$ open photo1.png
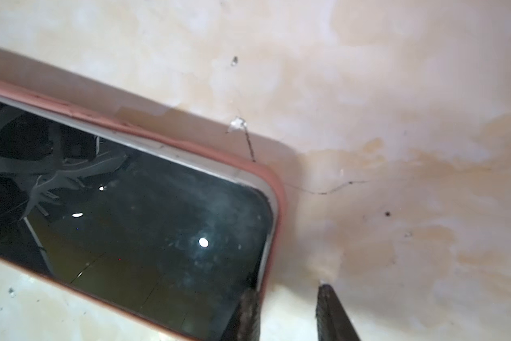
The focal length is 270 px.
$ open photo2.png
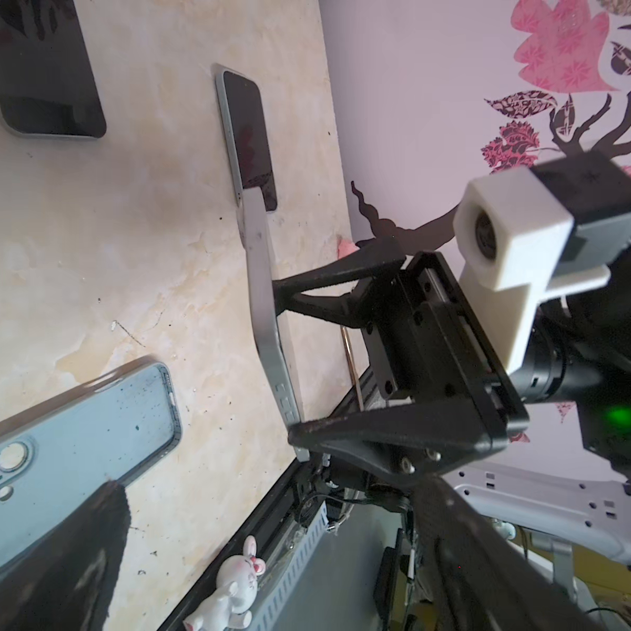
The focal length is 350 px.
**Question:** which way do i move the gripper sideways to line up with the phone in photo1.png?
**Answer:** left

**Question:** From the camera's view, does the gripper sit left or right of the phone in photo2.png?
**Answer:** right

